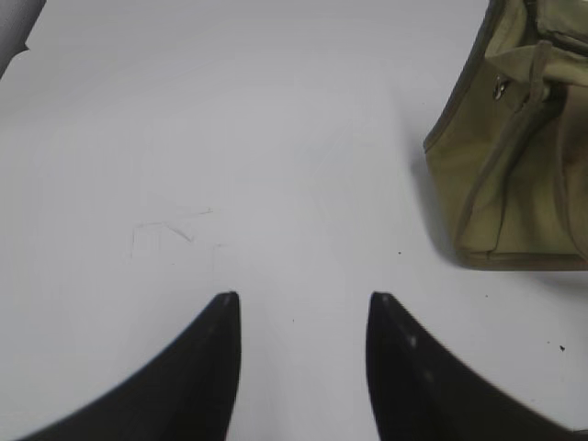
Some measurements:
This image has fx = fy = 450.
Horizontally, the yellow bag at (x=514, y=175) is offset from the gripper to the right.
